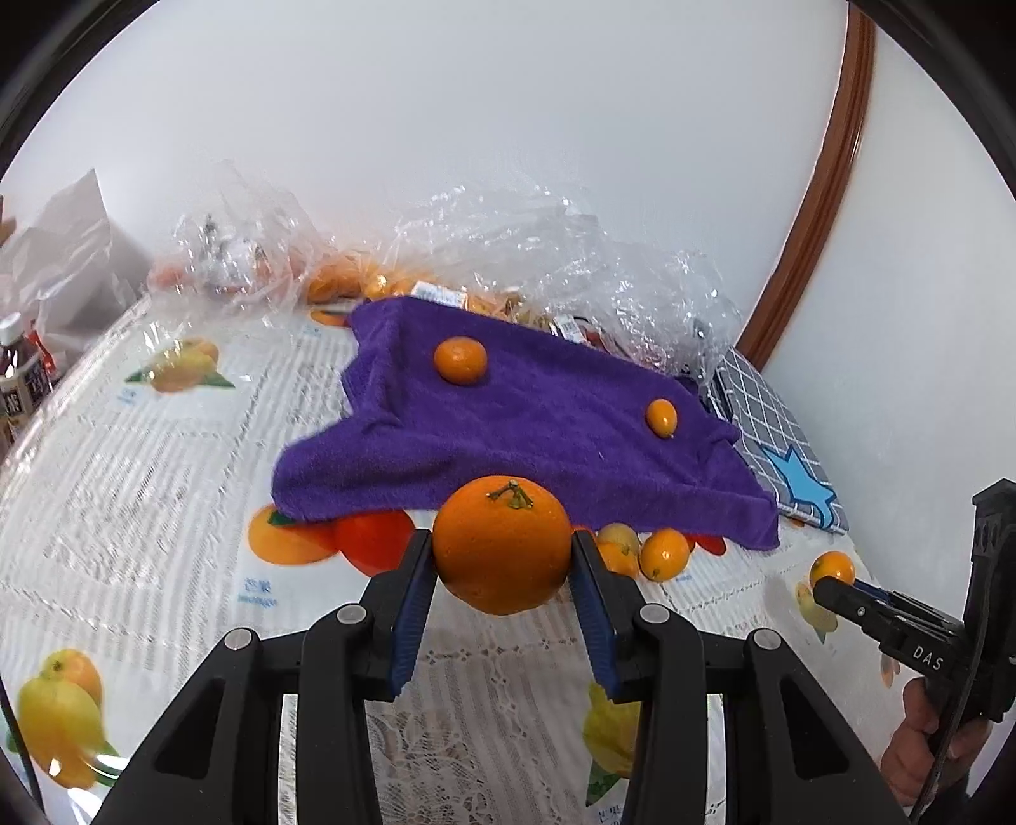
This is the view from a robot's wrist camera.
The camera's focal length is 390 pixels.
Question: If a hand at the photo's centre reaches for the kumquat, does it go right or left?
Answer: right

Question: Where would you grab the kumquat, its left or right side, to pull it out toward the nearest side edge of the image?
Answer: right

Question: Would a stick that only spans the distance from the camera to the stemmed orange at pixel (x=501, y=545) be long enough to touch the kumquat from the camera?
Answer: no

